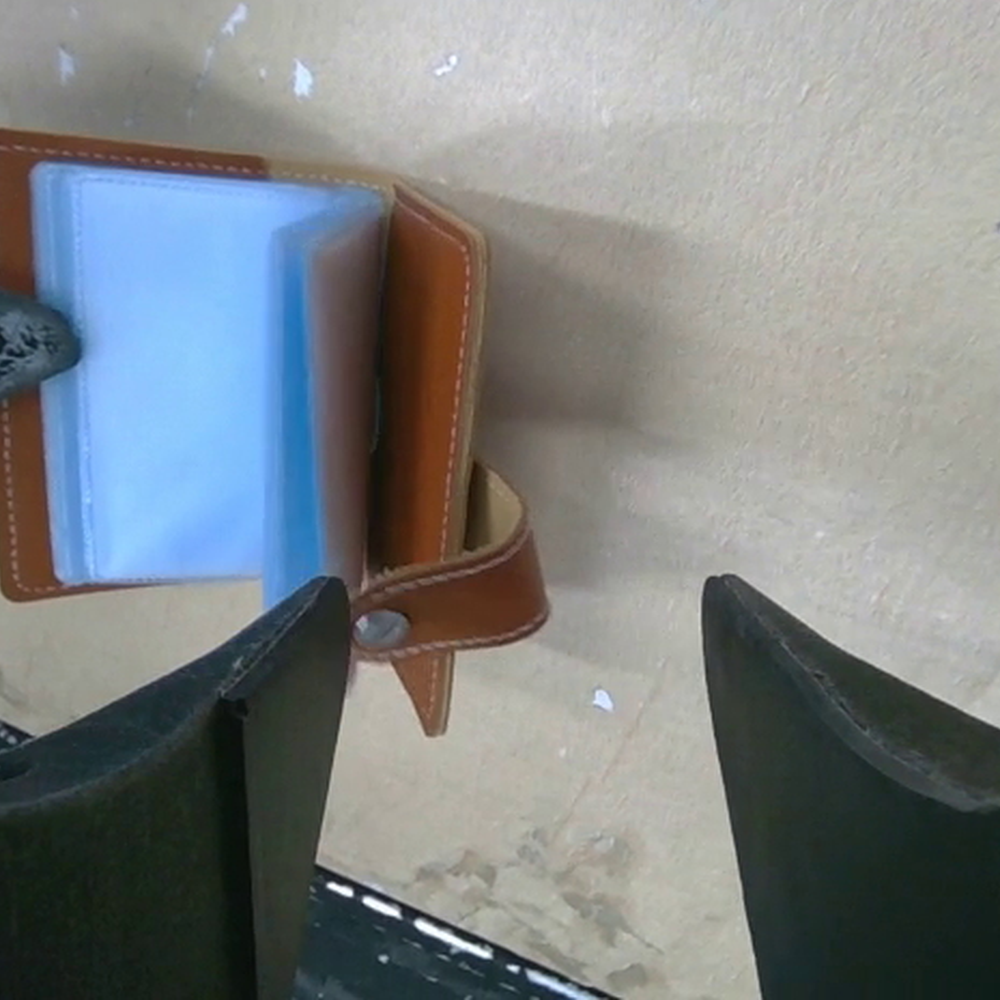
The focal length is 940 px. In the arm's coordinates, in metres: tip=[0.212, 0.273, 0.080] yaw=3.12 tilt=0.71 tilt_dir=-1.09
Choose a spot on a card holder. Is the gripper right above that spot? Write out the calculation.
Card holder: at (450, 596)
Spot straight below the gripper: (646, 482)
Gap right in the image ≈ -0.017 m
Gap up in the image ≈ -0.005 m
Image right, in the arm's axes = (cos(yaw), sin(yaw)) = (cos(3.12), sin(3.12)) = (-1.000, 0.022)
Image up, in the arm's axes = (-sin(yaw), cos(yaw)) = (-0.022, -1.000)
Move = gap right * image right + gap up * image up = -0.017 * (-1.000, 0.022) + (-0.005) * (-0.022, -1.000) = (0.017, 0.005) m
Target = tip + move = (0.212, 0.273) + (0.017, 0.005) = (0.229, 0.278) m
Distance to move = sqrt(0.017^2 + 0.005^2) = 0.018 m
Lined up (within 0.02 m)? 0.018 < 0.02, so yes
